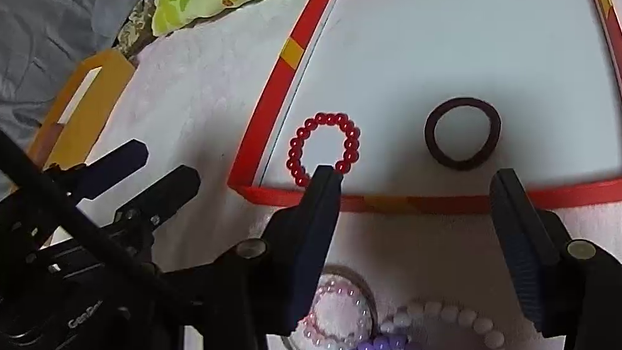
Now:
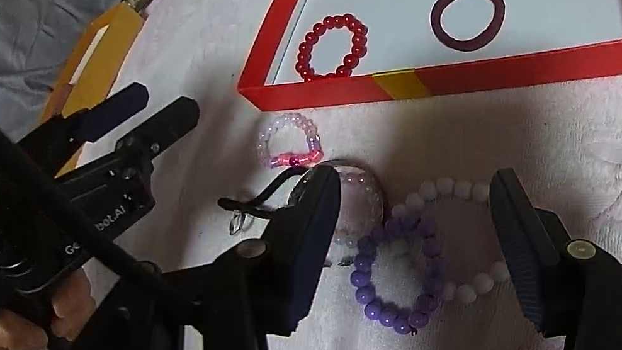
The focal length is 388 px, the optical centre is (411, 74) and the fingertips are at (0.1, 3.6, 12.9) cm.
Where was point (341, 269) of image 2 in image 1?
out of view
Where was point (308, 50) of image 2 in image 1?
[299, 146]
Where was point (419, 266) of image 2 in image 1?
out of view
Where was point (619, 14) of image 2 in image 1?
[615, 135]
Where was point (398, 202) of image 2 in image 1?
[386, 318]
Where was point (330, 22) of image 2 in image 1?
[322, 119]
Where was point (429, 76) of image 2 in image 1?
[421, 203]
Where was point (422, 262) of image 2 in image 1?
out of view
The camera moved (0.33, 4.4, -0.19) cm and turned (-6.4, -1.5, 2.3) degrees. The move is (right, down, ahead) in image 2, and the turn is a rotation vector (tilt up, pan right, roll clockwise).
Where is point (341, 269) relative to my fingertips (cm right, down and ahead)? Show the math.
In image 1: out of view, so can't triangulate
Depth by eye ~ 18.5 cm
Right of the camera ~ -3.7 cm
Down from the camera ~ 10.3 cm
Offset = (right, down, depth) - fingertips = (-3.7, 10.3, 18.5) - (0.1, 3.6, 12.9) = (-3.8, 6.7, 5.6) cm
Between the fingers? no
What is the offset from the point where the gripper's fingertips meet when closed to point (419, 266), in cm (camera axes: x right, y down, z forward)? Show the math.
In image 1: out of view, so can't triangulate
Depth by eye ~ 17.1 cm
Right of the camera ~ 0.4 cm
Down from the camera ~ 9.3 cm
Offset = (right, down, depth) - fingertips = (0.4, 9.3, 17.1) - (0.1, 3.6, 12.9) = (0.3, 5.7, 4.2) cm
Between the fingers? no
